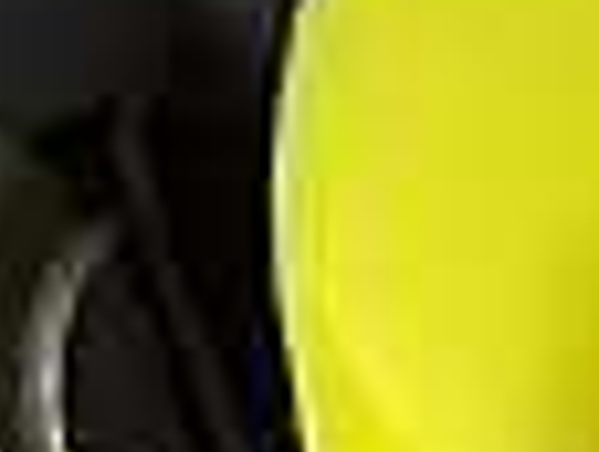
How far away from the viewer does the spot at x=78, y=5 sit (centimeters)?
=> 33.1
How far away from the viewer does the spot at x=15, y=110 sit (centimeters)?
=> 35.7
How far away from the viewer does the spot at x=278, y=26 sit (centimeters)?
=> 26.9
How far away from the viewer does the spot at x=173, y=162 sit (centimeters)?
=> 26.3
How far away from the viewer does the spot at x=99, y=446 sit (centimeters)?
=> 25.0
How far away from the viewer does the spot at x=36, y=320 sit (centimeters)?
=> 24.4
